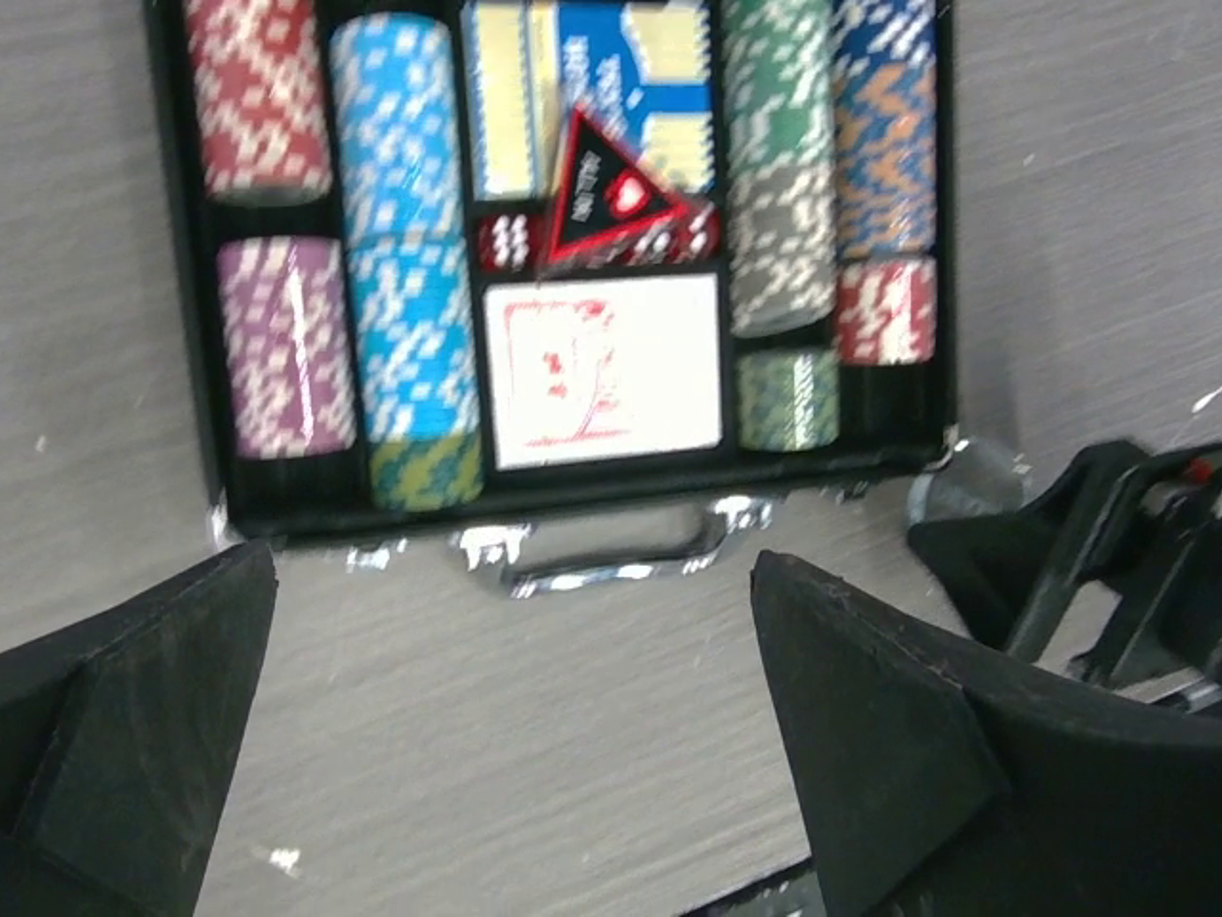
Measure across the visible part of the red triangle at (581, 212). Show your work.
True size ~ 5.0 cm
Edges: (540, 258), (633, 157)
Apparent size = sqrt((633 - 540)**2 + (258 - 157)**2) = 137 px
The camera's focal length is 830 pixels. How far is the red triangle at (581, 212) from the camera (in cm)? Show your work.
Distance = focal length * true size / apparent size = 830 * 5.0 / 137 = 30.3 cm
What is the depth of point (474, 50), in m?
0.285
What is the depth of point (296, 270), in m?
0.262
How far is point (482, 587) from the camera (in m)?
0.340
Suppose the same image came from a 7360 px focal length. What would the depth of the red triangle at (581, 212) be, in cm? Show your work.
Distance = focal length * true size / apparent size = 7360 * 5.0 / 137 = 268.6 cm
